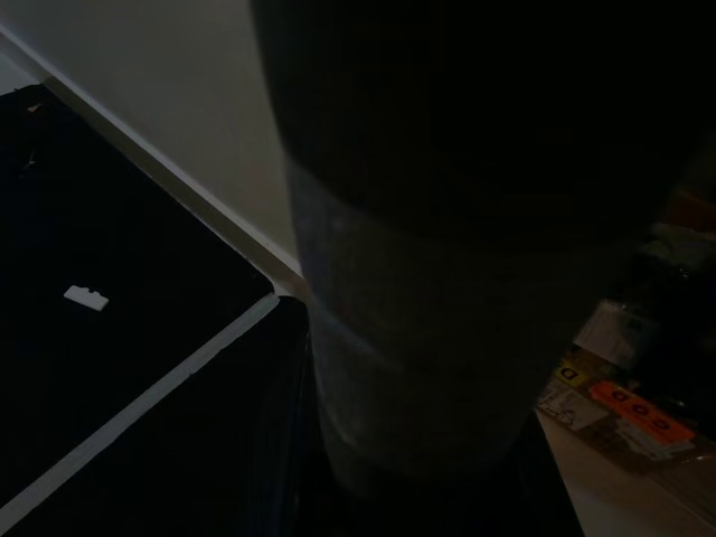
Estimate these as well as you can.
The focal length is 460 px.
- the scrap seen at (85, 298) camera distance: 804 mm
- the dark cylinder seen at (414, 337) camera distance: 53 mm
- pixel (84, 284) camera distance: 818 mm
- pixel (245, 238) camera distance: 845 mm
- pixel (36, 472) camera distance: 649 mm
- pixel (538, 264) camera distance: 48 mm
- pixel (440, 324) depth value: 52 mm
